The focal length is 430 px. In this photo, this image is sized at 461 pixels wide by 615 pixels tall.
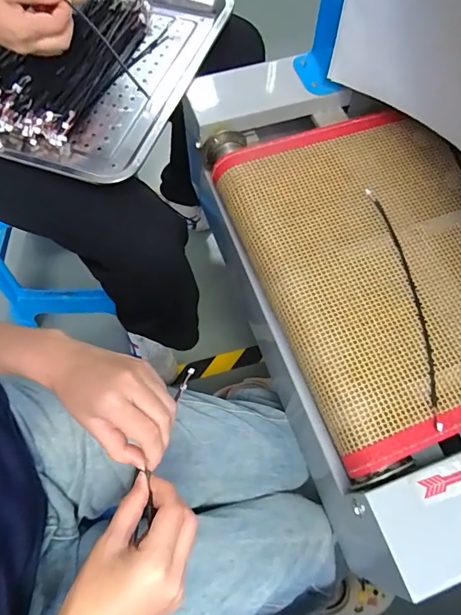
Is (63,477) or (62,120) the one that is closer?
(63,477)

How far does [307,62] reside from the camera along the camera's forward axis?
1.876 ft

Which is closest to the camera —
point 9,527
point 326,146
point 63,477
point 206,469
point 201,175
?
point 9,527

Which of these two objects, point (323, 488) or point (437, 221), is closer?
point (437, 221)

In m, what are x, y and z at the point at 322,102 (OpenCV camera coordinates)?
(0.122, -0.272, 0.569)

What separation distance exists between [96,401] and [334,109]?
495 mm

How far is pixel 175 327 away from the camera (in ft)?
2.655

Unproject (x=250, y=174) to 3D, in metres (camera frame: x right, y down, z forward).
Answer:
(0.024, -0.162, 0.522)

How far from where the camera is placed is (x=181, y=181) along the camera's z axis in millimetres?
998

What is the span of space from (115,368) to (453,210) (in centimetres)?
42.1

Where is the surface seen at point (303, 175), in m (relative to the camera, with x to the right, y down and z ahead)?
(0.090, -0.162, 0.524)

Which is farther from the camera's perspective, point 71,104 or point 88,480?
point 71,104

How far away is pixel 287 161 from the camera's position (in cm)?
52.9

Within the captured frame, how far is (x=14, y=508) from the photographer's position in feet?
1.190

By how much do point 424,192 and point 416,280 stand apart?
0.384ft

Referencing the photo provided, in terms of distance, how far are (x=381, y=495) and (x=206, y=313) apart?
0.784 meters

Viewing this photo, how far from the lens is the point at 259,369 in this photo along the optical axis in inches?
40.06

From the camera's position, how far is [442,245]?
1.568 feet

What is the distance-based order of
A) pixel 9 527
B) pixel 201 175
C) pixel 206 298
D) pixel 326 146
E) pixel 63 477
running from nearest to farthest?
1. pixel 9 527
2. pixel 63 477
3. pixel 326 146
4. pixel 201 175
5. pixel 206 298

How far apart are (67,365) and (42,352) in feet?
0.092

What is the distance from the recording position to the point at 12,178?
562 mm

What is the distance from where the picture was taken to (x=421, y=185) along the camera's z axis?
0.506 m

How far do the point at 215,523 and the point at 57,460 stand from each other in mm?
184
